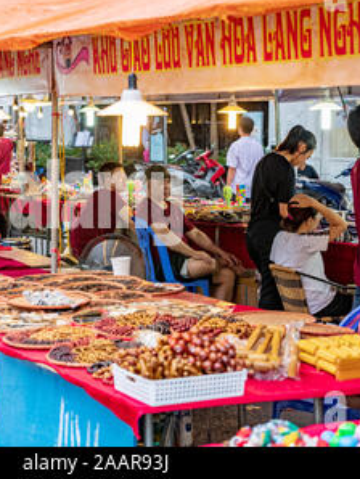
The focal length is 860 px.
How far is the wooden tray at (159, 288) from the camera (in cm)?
544.1
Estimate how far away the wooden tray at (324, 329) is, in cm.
413.3
